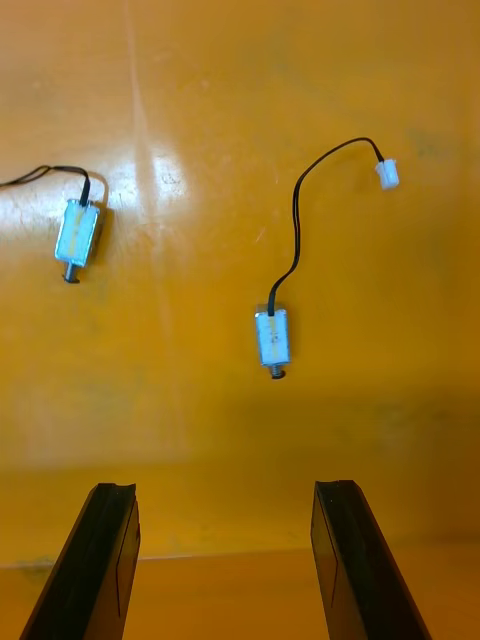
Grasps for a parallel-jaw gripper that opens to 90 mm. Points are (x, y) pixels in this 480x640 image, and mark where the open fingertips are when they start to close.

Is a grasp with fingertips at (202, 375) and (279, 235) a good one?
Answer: No

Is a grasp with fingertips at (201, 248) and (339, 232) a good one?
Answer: No

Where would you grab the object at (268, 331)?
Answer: [[226, 329], [316, 324]]

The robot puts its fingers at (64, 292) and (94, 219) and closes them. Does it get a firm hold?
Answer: No

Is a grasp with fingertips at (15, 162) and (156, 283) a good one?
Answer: Yes

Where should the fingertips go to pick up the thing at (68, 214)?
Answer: [[38, 217], [131, 248]]

